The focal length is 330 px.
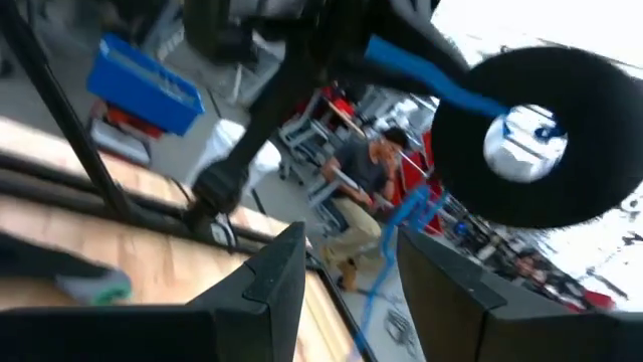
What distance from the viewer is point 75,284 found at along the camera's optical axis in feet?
1.207

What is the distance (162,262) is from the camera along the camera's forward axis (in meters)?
0.520

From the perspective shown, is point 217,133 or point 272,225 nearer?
point 272,225

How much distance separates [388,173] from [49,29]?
2.380m

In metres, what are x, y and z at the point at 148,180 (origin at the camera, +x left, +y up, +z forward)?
(0.358, 0.004, 0.663)

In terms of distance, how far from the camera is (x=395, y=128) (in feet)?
8.210

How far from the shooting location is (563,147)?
4.30 inches

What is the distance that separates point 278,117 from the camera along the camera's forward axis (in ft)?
1.733

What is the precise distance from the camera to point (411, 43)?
14.8 centimetres

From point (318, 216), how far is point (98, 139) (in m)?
1.451

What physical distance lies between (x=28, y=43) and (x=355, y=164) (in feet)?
7.145

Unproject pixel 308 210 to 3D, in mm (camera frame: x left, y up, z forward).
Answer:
(144, -289, 3352)

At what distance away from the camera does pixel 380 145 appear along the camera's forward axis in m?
2.535

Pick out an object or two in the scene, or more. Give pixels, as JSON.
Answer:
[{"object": "hanging strand", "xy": [389, 240]}]

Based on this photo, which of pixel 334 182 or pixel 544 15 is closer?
pixel 334 182

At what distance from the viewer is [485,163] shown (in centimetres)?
12.5

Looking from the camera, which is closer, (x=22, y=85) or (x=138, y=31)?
(x=22, y=85)

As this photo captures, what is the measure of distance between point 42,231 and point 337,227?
6.547ft
